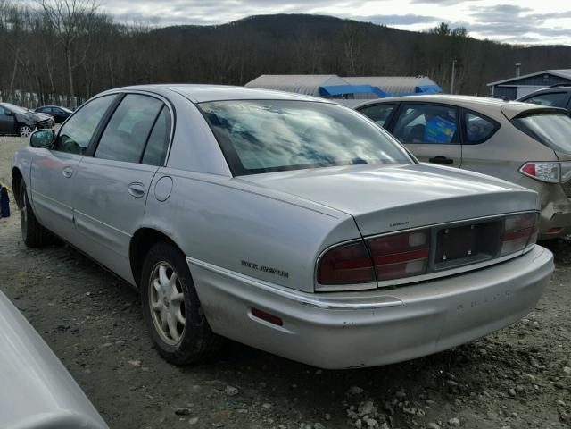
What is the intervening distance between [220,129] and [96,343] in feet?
4.99

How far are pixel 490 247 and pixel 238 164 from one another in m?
1.27

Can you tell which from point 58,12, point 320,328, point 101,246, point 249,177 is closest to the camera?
point 320,328

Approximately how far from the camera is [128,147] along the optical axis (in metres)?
3.43

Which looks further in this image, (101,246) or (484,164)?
(484,164)

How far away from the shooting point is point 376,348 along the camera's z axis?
2.14 metres

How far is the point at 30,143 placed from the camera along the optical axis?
4.68m

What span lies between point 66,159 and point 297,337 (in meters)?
2.70

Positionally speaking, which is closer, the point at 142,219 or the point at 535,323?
the point at 142,219

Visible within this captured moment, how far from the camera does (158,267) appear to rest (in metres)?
2.99

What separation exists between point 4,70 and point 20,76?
5509 mm

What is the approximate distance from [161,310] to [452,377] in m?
1.61

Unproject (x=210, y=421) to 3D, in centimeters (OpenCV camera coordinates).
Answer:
(-34, 94, 248)

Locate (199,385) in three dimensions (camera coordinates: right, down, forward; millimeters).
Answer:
(-440, 874, 2779)

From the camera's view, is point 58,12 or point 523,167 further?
point 58,12

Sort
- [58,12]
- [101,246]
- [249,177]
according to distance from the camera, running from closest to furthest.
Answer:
[249,177] < [101,246] < [58,12]

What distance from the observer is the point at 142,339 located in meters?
3.33

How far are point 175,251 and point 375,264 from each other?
3.64ft

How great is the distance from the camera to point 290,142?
2.97m

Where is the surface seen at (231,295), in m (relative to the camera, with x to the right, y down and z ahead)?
(-0.24, 0.36, 2.41)

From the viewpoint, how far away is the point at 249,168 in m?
2.69

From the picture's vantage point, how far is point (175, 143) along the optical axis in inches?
117

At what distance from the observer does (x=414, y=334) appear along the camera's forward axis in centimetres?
218
